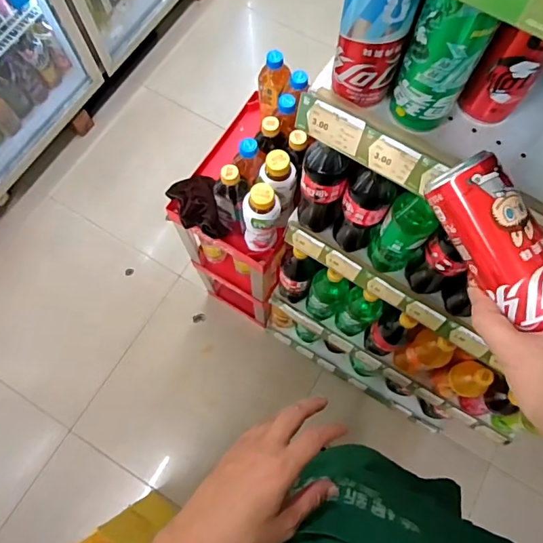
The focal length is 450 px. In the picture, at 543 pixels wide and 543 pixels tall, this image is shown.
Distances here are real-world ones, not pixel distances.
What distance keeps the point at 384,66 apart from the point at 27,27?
1.569 meters

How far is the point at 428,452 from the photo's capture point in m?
1.400

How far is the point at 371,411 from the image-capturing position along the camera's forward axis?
1473 mm

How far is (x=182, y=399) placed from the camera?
1.523 meters

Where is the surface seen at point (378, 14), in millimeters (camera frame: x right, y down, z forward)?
(80, -190, 322)

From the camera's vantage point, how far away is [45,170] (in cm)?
174.5

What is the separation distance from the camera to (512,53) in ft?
1.169

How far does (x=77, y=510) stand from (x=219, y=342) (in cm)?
66.9

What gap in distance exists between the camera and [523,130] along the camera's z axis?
0.414 metres

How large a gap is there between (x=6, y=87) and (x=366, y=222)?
4.839ft

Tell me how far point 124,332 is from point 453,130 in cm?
141.4

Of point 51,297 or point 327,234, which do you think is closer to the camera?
point 327,234

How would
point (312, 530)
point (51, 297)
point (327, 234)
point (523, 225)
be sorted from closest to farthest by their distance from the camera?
1. point (523, 225)
2. point (312, 530)
3. point (327, 234)
4. point (51, 297)

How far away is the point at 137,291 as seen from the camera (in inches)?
64.82

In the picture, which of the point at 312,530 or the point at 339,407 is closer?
the point at 312,530

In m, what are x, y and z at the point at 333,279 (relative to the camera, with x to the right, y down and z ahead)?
(0.110, 0.014, 0.787)

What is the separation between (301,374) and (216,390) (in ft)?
0.957

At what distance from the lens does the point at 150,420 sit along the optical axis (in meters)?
1.510

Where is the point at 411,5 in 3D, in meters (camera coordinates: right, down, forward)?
(0.104, -0.197, 0.320)

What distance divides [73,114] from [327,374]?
1372mm

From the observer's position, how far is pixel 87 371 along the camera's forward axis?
1562mm

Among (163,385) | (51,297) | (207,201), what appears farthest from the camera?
(51,297)
